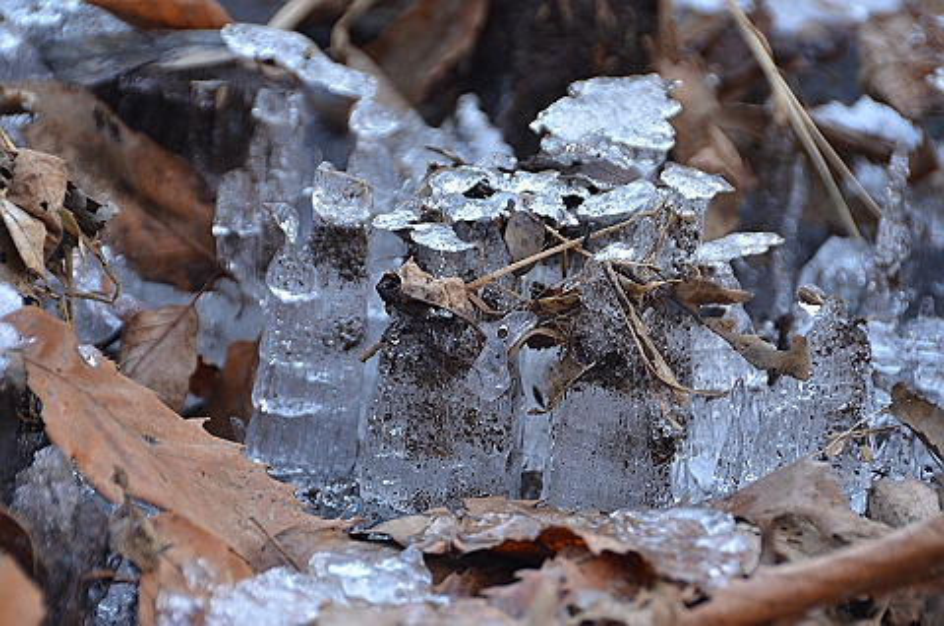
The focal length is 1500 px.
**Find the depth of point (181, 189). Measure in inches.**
15.3 in.

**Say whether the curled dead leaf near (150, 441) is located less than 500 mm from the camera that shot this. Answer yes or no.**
Yes.

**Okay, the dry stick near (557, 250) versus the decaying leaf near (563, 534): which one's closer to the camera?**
The decaying leaf.

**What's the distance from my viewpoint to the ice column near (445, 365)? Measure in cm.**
29.3 cm.

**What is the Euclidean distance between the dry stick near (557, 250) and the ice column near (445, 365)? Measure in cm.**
3.2 cm.

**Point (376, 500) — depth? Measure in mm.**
300 mm.

